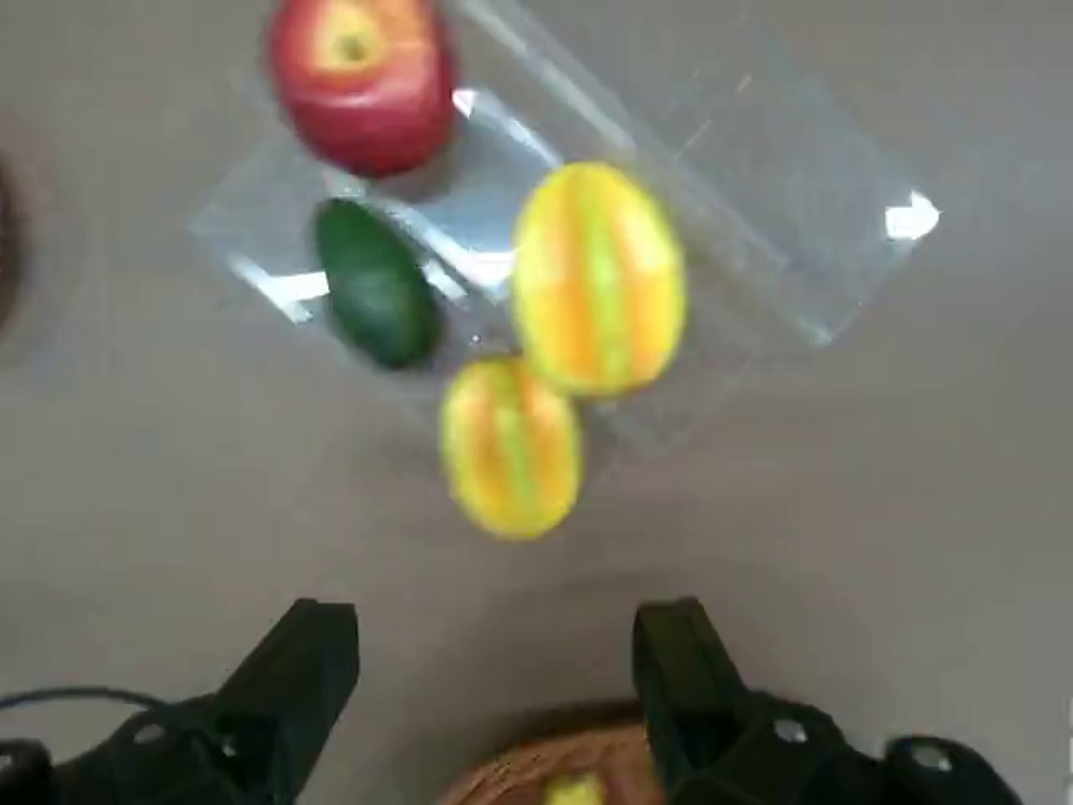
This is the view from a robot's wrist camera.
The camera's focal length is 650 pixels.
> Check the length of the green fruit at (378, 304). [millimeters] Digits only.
94
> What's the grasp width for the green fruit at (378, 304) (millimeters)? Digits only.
50
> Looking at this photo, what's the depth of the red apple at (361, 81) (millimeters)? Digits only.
245
